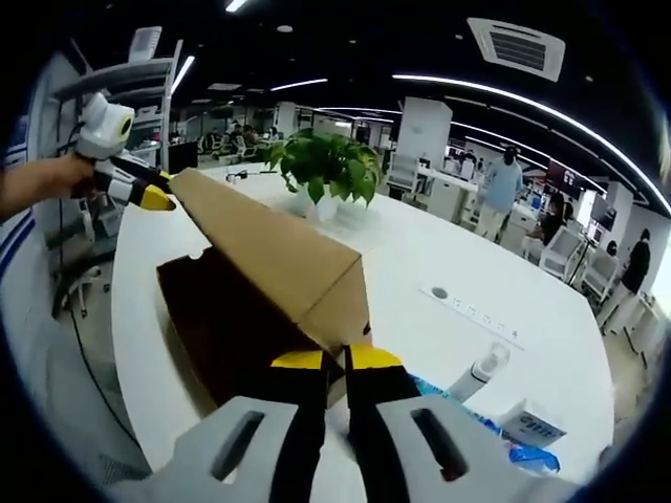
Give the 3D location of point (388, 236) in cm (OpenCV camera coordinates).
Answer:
(16.3, -3.6, 68.4)

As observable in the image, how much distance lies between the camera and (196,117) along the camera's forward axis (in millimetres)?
4348

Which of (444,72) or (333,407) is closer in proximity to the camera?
(333,407)

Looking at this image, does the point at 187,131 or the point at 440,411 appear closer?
the point at 440,411

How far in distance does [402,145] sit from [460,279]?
5.428 metres

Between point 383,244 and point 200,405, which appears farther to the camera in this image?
point 383,244

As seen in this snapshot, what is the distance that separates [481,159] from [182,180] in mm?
6471

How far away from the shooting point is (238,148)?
4862 millimetres

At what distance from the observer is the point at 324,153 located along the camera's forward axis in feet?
1.858

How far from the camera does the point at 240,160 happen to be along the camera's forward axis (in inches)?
183.16

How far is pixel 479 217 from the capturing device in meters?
2.293

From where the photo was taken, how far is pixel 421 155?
192.55 inches

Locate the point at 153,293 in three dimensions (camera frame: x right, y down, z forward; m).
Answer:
(-0.356, 0.090, 0.315)

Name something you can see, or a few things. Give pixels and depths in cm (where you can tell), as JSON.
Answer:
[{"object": "white bottle", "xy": [488, 367], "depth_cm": 17.5}, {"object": "blue-and-white soft pack", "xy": [461, 403]}, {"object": "small white box", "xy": [535, 424]}, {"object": "white table", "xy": [472, 252], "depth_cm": 67.3}, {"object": "potted green plant", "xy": [325, 168], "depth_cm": 59.4}]

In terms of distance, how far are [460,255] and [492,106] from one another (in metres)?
4.927

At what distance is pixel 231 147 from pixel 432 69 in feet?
16.442

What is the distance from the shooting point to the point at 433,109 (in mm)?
4313

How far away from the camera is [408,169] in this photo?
3047 millimetres
